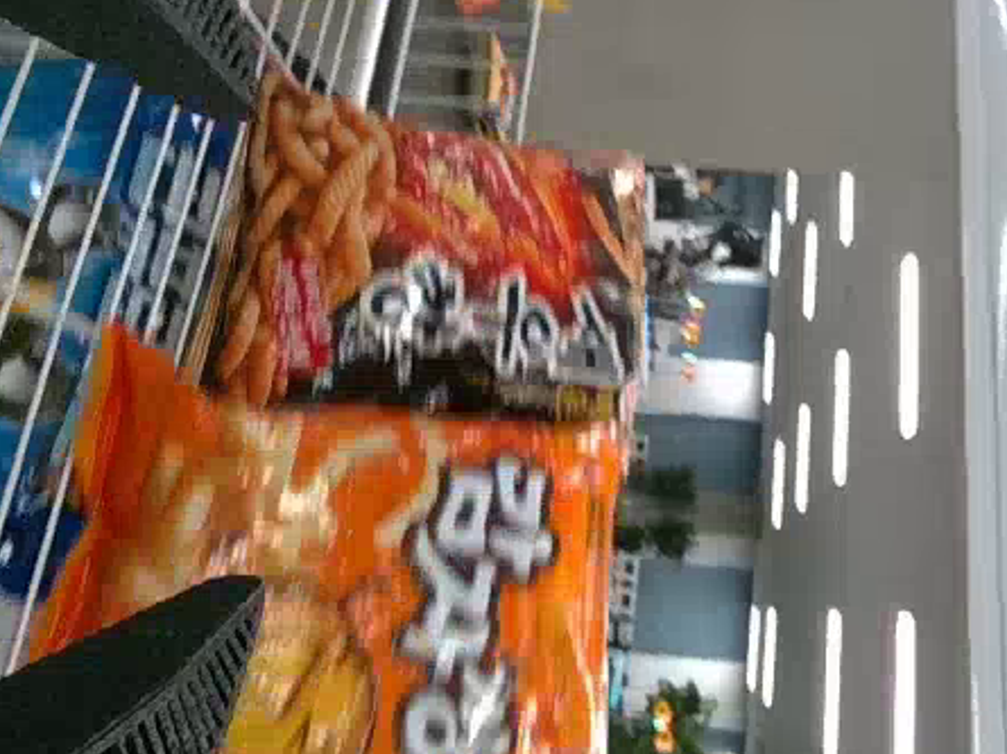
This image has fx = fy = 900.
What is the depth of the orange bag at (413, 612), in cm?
34.0
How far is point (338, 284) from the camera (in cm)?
37.5
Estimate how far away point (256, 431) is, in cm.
31.4
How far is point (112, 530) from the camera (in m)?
0.29
